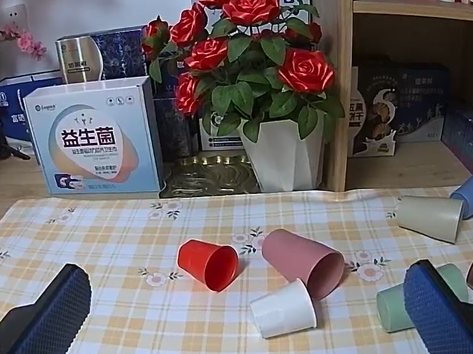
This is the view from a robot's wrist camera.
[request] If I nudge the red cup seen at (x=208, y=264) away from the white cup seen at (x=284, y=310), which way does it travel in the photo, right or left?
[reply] left
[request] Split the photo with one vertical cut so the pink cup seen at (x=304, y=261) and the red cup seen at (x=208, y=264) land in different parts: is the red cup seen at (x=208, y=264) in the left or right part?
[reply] left
